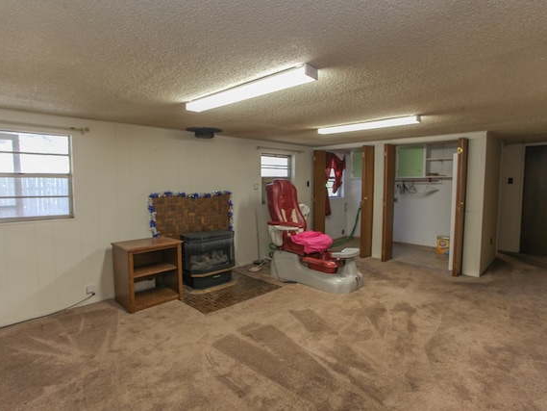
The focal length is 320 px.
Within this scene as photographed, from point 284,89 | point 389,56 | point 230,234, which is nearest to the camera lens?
point 389,56

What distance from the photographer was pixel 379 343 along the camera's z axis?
2686mm

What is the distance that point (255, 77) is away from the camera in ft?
6.94

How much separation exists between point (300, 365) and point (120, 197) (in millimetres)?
2772

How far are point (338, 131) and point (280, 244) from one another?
1.73 metres

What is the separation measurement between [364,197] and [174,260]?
3.38 m

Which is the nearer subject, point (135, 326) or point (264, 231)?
point (135, 326)

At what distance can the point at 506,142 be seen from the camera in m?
5.69

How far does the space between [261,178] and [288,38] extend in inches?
150

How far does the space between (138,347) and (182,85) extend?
211cm

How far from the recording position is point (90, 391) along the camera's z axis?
82.0 inches

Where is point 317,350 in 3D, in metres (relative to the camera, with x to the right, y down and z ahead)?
(0.36, 1.17, 2.56)

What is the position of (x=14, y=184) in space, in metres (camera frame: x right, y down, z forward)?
(-2.56, -0.21, 3.13)

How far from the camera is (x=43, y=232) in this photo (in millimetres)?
3237

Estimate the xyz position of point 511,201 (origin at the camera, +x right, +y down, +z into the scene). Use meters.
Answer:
(4.44, -0.07, 5.93)

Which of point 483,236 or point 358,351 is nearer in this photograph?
point 358,351

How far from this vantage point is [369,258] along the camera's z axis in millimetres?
5540

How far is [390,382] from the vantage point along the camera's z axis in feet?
7.13

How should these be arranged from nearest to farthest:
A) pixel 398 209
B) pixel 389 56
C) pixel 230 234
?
1. pixel 389 56
2. pixel 230 234
3. pixel 398 209

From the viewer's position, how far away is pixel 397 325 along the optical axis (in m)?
3.00

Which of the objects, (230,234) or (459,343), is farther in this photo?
(230,234)

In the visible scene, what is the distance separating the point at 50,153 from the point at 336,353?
3.43 metres

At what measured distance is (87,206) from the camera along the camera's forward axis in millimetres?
3514
